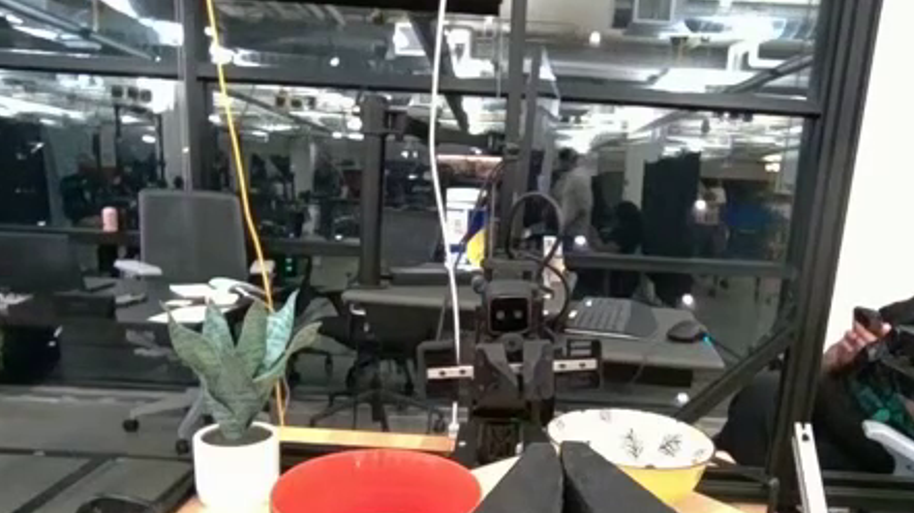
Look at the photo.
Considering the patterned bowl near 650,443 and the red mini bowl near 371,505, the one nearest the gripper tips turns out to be the red mini bowl.
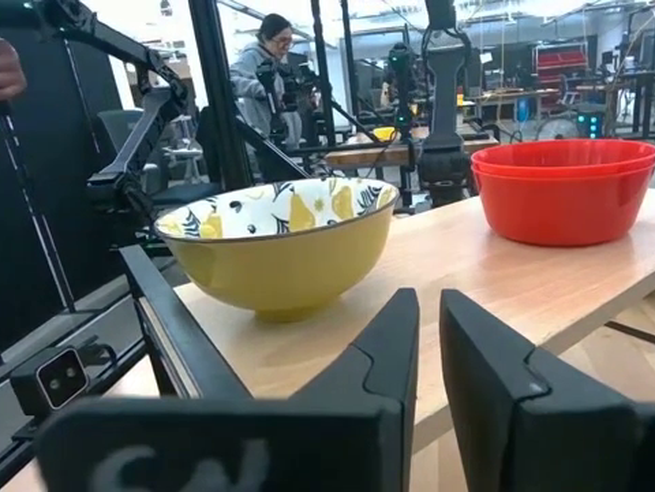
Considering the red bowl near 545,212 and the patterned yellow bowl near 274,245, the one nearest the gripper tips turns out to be the patterned yellow bowl.
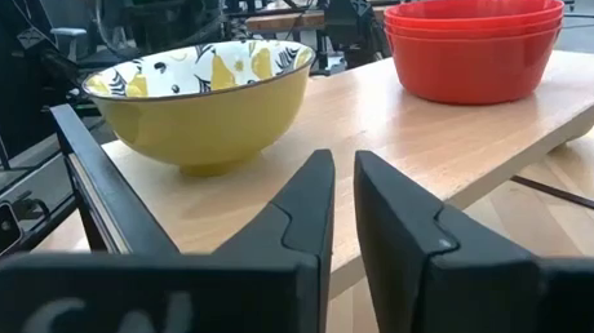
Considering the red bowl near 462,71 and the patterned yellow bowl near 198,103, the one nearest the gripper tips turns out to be the patterned yellow bowl.
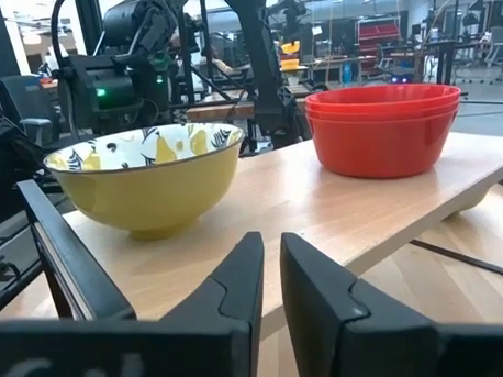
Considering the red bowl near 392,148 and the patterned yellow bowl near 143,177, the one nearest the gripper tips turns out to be the patterned yellow bowl.
